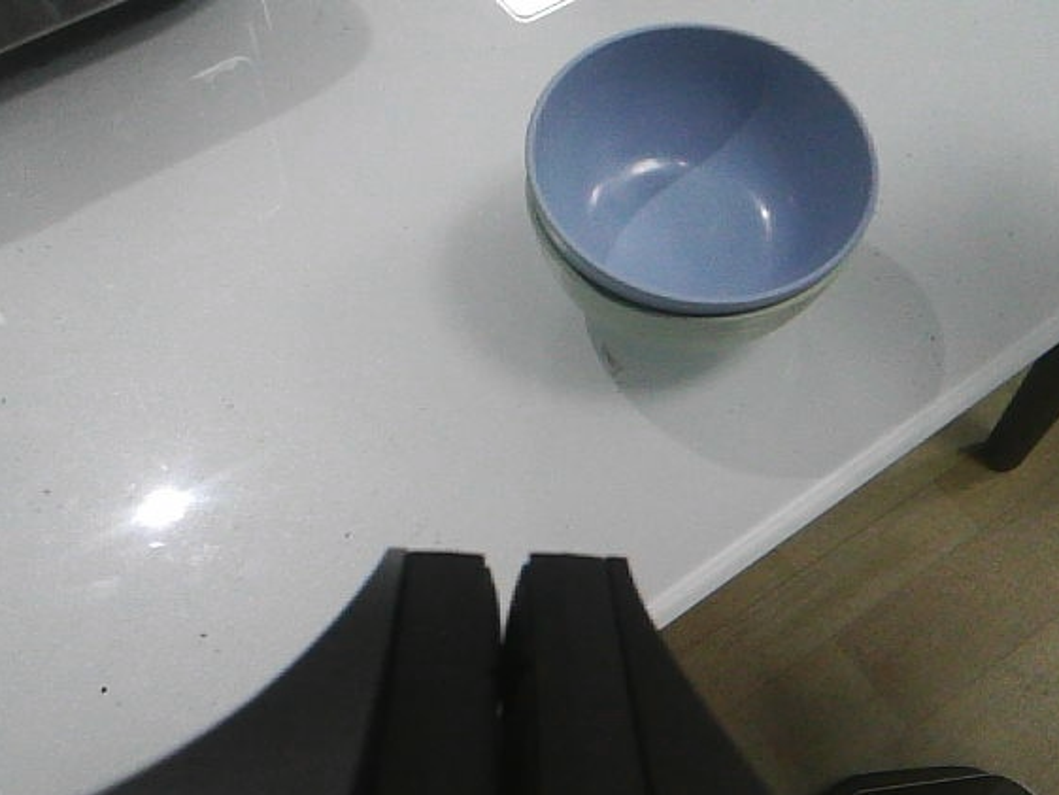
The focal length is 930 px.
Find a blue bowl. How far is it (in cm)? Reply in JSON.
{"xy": [701, 169], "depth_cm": 41.6}
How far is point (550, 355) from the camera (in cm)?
39.6
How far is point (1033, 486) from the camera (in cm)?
118.7
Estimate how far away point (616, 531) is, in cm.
35.6
